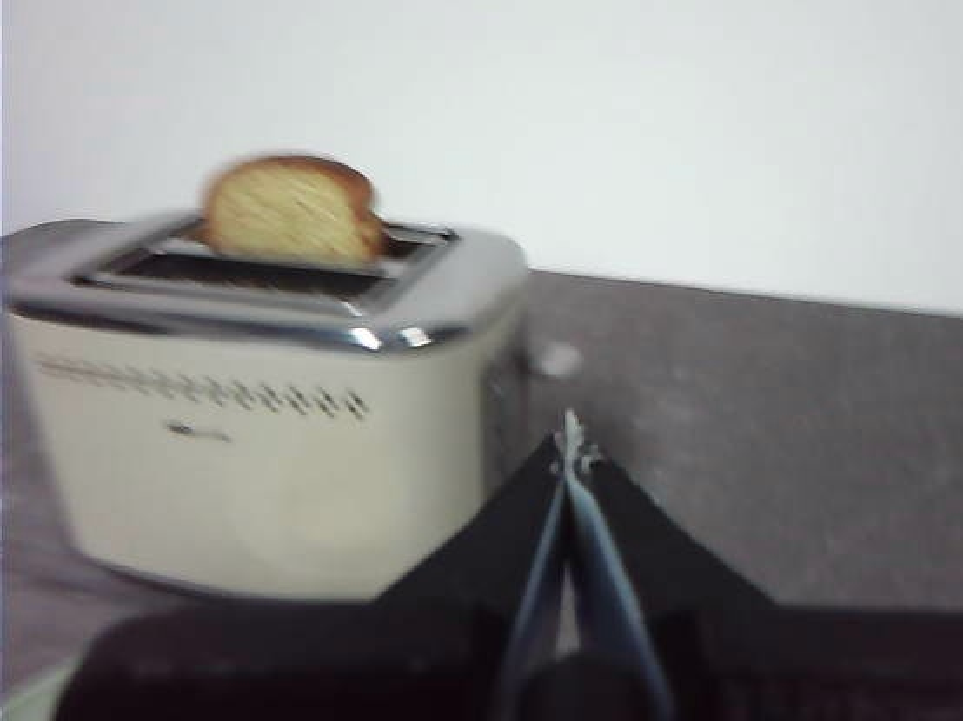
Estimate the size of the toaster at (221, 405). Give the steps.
Real span: about 24.4 cm
Opposite edges: (31, 397), (524, 418)
Span in pixels = sqrt((524 - 31)^2 + (418 - 397)^2) = 493 px
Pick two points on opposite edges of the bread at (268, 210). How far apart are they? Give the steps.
Real span: about 8.7 cm
Opposite edges: (205, 210), (371, 210)
Span in pixels = 371 - 205 = 166 px
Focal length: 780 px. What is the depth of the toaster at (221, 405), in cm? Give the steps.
Distance = focal length * real span / span in pixels = 780 * 24.4 / 493 = 38.6 cm
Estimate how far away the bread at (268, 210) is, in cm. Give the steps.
Distance = focal length * real span / span in pixels = 780 * 8.7 / 166 = 40.9 cm
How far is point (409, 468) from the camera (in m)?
0.356
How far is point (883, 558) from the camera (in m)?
0.459
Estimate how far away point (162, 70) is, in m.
0.833
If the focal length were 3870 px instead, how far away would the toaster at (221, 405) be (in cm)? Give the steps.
Distance = focal length * real span / span in pixels = 3870 * 24.4 / 493 = 191.5 cm
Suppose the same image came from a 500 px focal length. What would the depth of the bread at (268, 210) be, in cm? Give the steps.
Distance = focal length * real span / span in pixels = 500 * 8.7 / 166 = 26.2 cm
